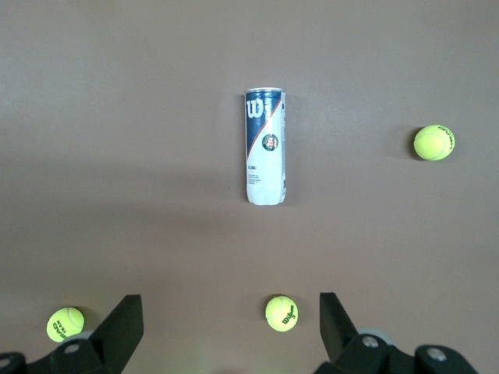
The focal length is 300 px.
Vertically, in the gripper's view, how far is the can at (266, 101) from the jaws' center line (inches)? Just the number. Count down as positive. -6.6
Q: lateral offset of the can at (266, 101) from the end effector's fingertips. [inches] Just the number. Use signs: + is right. +1.6
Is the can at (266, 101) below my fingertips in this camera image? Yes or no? no
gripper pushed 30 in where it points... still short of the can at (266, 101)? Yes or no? no
